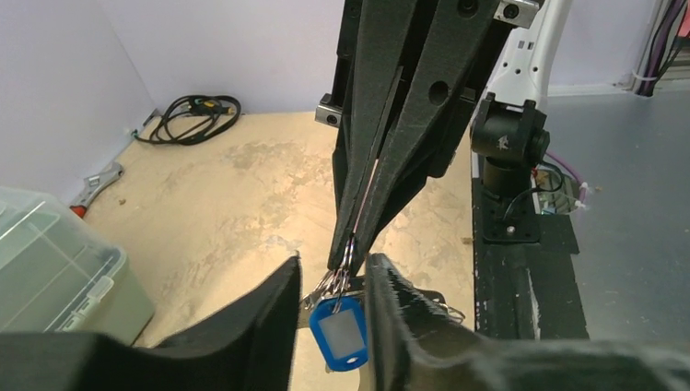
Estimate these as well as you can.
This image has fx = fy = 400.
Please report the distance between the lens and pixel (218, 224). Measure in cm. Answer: 62.6 cm.
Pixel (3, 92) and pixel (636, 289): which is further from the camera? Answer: Pixel (3, 92).
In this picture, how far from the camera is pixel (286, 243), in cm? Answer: 57.2 cm.
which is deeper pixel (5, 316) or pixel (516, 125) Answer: Pixel (516, 125).
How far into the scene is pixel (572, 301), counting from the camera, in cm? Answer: 42.5 cm.
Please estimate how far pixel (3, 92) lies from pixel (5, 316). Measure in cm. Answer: 47.6 cm.
